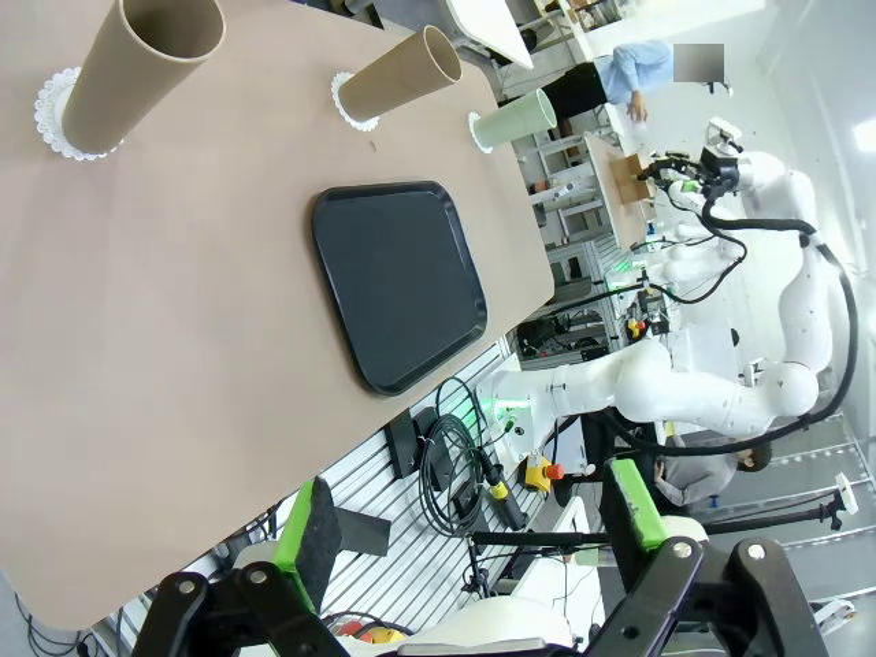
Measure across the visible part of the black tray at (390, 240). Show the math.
Real span ≈ 26.6 cm
Edges: (372, 187), (432, 370)
Span in pixels = sqrt((432 - 372)^2 + (370 - 187)^2) = 193 px
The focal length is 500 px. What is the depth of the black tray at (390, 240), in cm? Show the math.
Depth = focal length * real span / span in pixels = 500 * 26.6 / 193 = 68.9 cm
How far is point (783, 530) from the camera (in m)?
2.719
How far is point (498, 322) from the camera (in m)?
0.897
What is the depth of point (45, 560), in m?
0.251
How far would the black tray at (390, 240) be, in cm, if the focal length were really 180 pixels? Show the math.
Depth = focal length * real span / span in pixels = 180 * 26.6 / 193 = 24.8 cm
